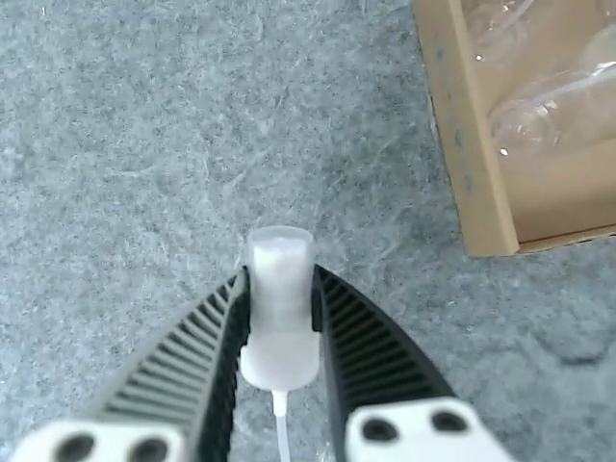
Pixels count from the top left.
depth of the spot at pixel [181, 53] ... 24 centimetres
the spot at pixel [192, 275] range from camera ... 23 centimetres
front-most of the spot at pixel [311, 213], the spot at pixel [201, 346] ... the spot at pixel [201, 346]
the spot at pixel [31, 263] to the spot at pixel [181, 53] dist ... 14 centimetres
the spot at pixel [371, 162] range from camera ... 23 centimetres
